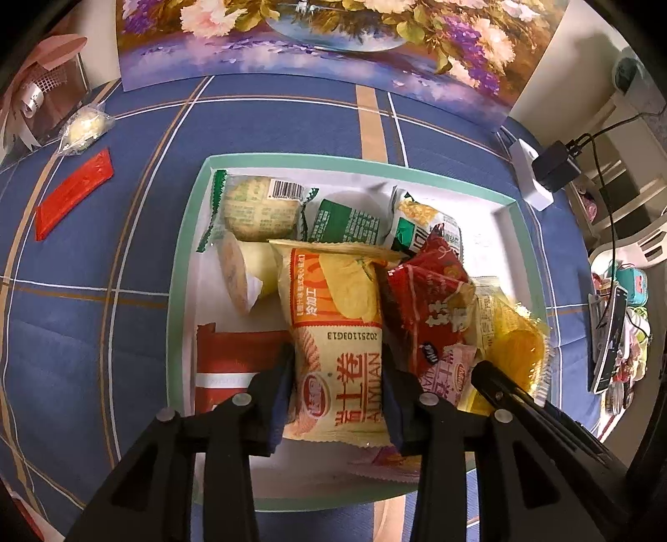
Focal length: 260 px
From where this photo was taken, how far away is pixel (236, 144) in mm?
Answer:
197 mm from the camera.
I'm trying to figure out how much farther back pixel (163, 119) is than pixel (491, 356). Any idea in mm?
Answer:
It's 54 mm farther away.
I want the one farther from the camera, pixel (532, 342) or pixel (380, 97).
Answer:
Pixel (380, 97).
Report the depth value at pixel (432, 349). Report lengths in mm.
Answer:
Close to 121 mm.
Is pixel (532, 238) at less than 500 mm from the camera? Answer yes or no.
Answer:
Yes
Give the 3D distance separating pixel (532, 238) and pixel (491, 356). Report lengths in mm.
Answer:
I get 208 mm.
